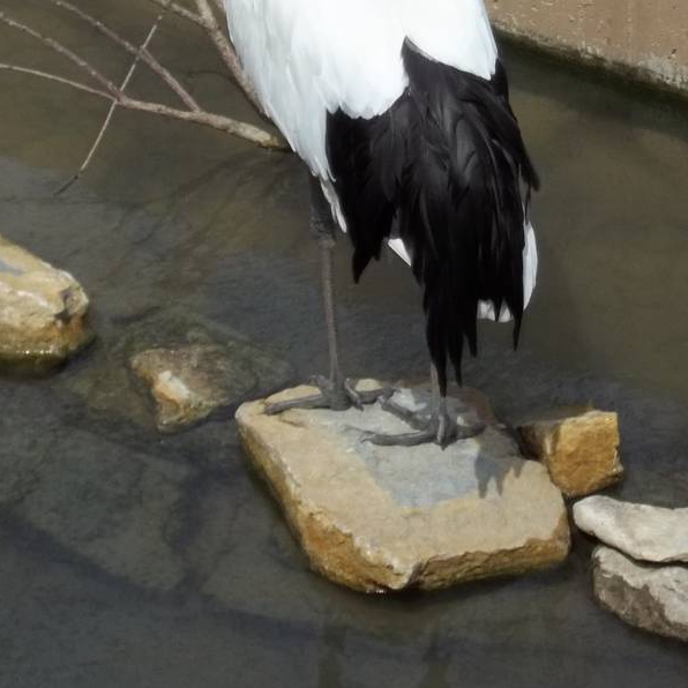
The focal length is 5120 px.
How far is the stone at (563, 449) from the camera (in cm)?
680.6
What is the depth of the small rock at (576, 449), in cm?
680.6
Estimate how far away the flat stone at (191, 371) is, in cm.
697.8
